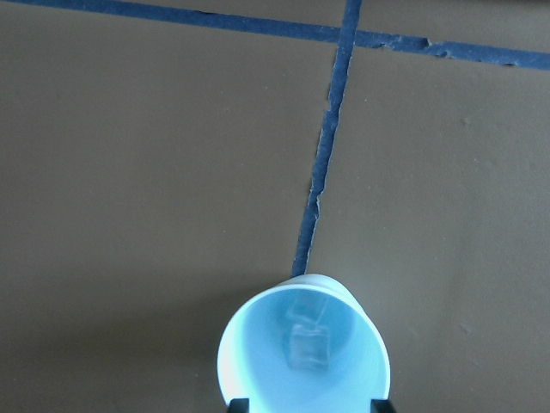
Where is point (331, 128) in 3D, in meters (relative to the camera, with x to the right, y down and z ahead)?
(0.035, -0.049, 0.252)

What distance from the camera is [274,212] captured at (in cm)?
26.0

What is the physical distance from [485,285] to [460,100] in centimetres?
11.2

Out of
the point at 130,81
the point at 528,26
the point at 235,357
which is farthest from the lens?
the point at 130,81

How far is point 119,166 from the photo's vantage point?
279mm

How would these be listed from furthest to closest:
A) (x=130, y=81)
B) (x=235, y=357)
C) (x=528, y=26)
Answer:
1. (x=130, y=81)
2. (x=528, y=26)
3. (x=235, y=357)

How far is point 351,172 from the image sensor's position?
25.1 centimetres

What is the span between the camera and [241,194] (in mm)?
264

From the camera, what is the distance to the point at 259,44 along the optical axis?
25.9 cm

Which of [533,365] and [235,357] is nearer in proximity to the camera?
[235,357]

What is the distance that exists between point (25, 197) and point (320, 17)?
0.807 ft

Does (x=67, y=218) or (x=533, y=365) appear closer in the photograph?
(x=533, y=365)

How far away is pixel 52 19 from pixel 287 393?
0.30 metres

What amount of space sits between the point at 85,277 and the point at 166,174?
97mm

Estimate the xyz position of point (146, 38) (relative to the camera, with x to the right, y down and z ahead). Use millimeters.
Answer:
(-89, -115, 273)

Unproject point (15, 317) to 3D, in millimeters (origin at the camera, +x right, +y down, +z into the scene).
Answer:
(-196, 84, 298)

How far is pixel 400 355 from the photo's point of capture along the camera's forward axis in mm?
248

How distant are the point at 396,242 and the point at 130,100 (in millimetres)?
203

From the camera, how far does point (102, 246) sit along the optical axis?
28.4cm

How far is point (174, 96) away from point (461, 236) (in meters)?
0.21

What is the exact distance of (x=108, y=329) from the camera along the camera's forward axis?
0.933 feet

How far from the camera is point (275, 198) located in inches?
10.23

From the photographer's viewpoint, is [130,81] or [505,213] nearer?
[505,213]
